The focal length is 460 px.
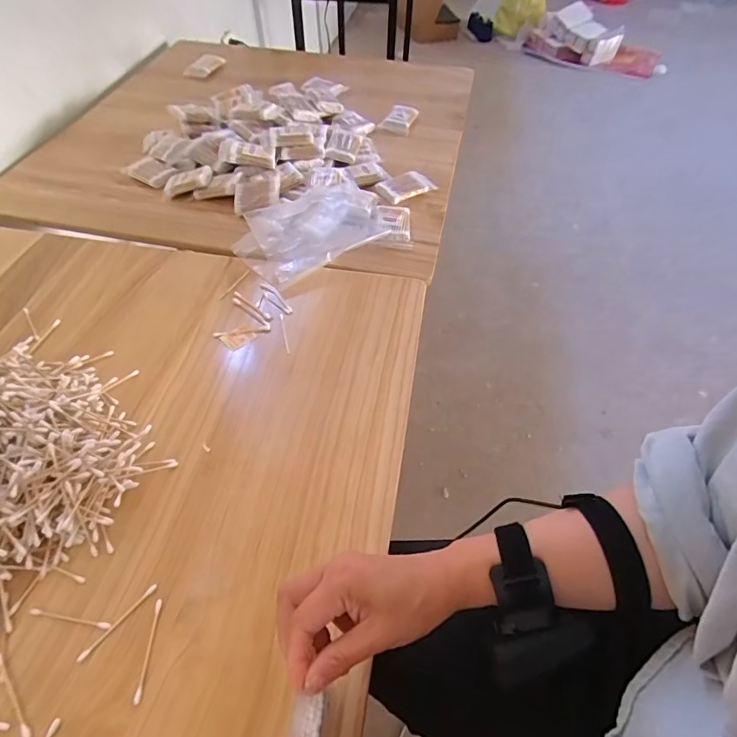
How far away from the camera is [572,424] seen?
1.135m

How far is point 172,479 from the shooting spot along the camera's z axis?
0.460m

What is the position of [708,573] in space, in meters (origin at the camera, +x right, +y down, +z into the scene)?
(0.193, 0.116, 0.259)

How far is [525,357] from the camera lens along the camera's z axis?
1.260 metres

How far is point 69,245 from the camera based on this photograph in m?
0.716

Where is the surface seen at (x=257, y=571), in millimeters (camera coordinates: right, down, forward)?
(-100, 181, 408)

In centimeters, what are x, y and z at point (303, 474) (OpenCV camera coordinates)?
(-6.7, 10.9, 47.0)

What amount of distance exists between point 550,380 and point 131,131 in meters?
1.147

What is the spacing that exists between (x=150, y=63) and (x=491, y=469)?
1331 mm

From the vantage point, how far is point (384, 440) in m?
0.494

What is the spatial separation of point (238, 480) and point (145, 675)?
0.560 feet

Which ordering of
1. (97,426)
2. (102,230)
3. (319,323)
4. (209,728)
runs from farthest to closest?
(102,230) > (319,323) > (97,426) > (209,728)

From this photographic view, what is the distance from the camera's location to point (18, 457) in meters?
0.419

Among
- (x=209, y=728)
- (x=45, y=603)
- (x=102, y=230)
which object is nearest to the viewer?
(x=209, y=728)

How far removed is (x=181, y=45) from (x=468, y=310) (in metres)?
1.083

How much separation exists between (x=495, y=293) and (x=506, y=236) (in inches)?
11.89

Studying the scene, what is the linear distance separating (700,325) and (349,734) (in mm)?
1674

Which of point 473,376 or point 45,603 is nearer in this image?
point 45,603

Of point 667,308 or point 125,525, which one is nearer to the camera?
point 125,525

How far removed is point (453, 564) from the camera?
0.307 metres

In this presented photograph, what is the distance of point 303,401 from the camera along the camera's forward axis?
0.531m

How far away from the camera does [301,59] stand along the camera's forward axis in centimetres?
126.9

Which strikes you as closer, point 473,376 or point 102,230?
point 102,230
